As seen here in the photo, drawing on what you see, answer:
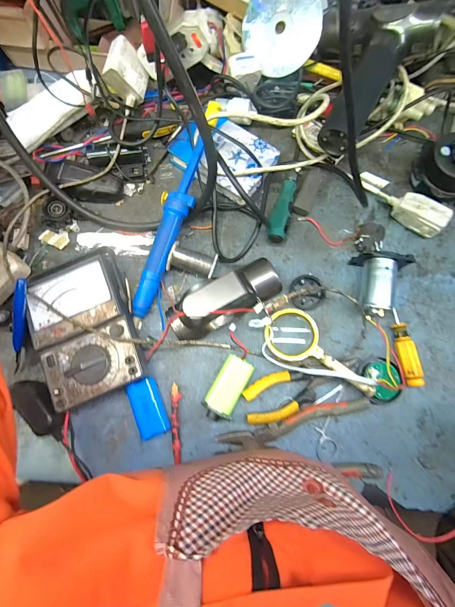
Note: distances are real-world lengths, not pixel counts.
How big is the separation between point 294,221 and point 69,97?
0.400 metres

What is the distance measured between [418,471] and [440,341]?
163 mm

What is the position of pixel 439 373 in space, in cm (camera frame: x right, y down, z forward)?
(27.6, 9.1, 37.9)

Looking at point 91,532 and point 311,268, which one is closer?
point 91,532

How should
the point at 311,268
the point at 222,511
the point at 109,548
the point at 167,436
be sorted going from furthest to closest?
the point at 311,268 → the point at 167,436 → the point at 222,511 → the point at 109,548

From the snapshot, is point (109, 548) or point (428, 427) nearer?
point (109, 548)

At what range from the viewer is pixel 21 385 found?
1.131 ft

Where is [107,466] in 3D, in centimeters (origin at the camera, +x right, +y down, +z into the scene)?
(-14.7, 19.9, 35.3)

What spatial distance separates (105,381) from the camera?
33.4cm

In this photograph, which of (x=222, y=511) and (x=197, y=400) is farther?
(x=197, y=400)

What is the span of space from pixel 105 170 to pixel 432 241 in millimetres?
486

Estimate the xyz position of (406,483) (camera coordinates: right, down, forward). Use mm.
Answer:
(215, 216, 350)

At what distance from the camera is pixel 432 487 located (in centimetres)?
34.9

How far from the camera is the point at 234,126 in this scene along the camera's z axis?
1.433 ft

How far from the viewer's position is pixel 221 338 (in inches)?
15.35

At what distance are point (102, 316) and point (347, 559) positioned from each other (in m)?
0.316

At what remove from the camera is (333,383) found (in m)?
0.379

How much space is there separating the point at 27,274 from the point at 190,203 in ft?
0.788

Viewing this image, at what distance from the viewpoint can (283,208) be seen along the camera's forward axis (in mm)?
408

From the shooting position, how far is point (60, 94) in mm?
439

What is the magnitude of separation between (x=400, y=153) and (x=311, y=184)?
0.547ft

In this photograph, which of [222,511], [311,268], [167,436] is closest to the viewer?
[222,511]

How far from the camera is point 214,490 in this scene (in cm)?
22.9
